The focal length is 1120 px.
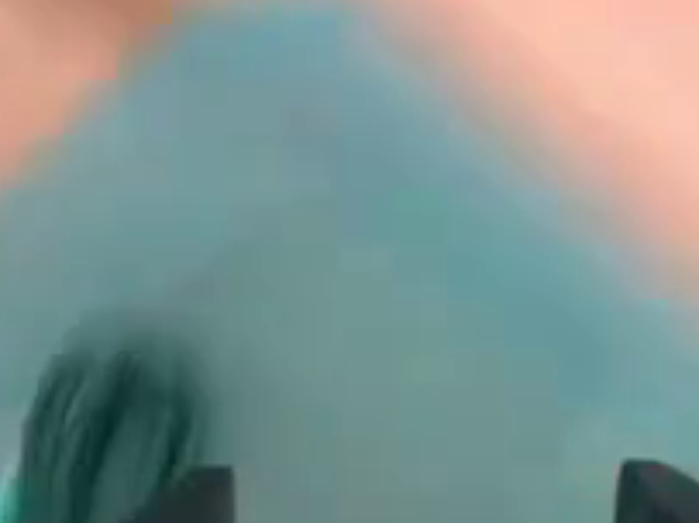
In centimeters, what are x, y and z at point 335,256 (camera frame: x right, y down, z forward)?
(-0.3, -0.1, 23.1)

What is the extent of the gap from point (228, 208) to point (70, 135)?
0.038 metres

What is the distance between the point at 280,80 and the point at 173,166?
30mm

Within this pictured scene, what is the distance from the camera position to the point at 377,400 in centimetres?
22.1

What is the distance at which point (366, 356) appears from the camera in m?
0.224

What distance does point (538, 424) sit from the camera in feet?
0.723

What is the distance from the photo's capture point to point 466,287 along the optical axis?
0.753 ft

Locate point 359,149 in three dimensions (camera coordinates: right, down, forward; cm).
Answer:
(0.2, -2.3, 23.8)

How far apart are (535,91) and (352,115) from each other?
0.040 meters

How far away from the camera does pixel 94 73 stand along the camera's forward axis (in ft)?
0.796

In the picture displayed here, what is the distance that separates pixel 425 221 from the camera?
234mm

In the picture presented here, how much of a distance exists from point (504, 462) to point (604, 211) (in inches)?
2.28

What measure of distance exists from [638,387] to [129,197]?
11.1 centimetres

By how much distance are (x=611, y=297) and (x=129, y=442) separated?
0.332 ft

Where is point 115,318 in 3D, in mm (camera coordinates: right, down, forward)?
(-48, 12, 226)

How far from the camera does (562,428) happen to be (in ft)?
0.723

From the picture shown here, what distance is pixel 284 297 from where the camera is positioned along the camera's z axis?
0.227 meters

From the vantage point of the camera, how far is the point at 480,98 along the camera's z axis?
0.244m
